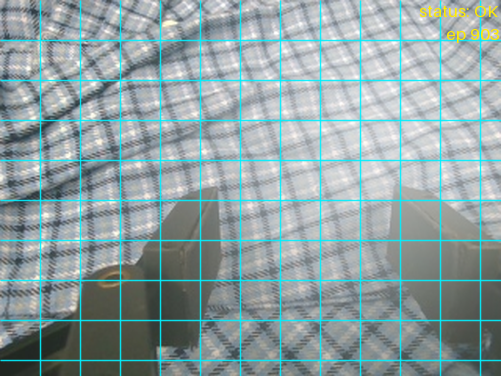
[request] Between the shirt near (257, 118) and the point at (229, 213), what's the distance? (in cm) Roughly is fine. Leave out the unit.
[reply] 4
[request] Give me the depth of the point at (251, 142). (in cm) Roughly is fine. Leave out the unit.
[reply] 12
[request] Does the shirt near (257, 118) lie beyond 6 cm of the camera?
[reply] yes
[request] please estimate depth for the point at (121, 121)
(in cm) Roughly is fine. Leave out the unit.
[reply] 12
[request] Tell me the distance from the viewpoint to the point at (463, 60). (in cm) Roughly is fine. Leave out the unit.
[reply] 13
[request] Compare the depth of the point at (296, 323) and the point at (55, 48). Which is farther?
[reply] point at (55, 48)
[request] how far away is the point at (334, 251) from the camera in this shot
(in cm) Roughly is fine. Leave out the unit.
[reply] 11
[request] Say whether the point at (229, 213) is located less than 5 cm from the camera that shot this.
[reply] no
